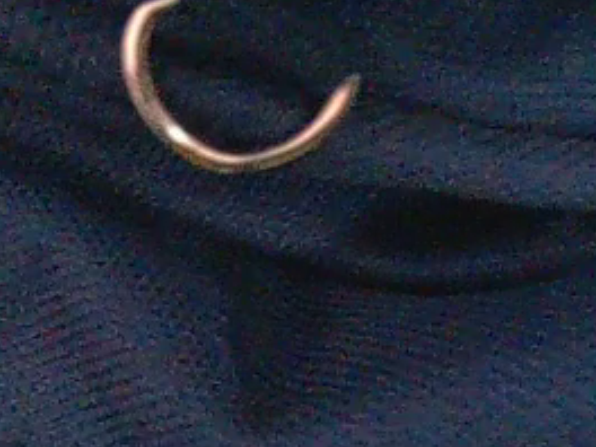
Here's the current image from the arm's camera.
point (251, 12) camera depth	2.7 in
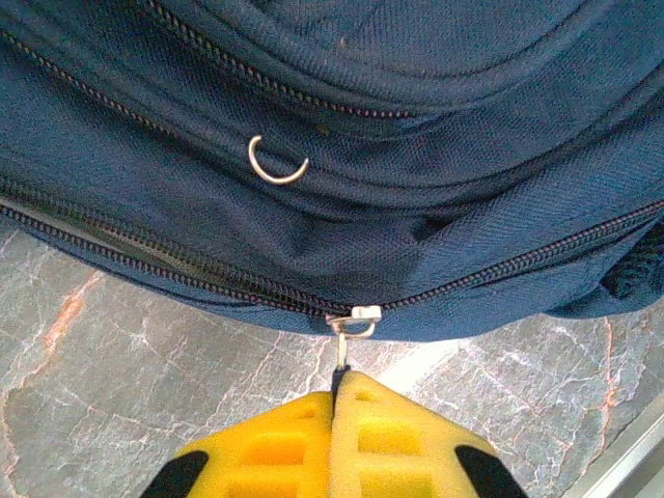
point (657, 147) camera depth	3.8 in
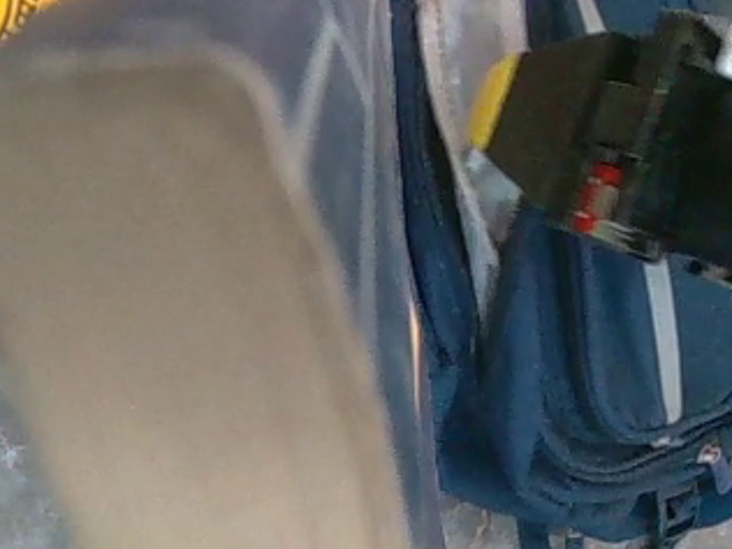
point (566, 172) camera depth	10.6 in
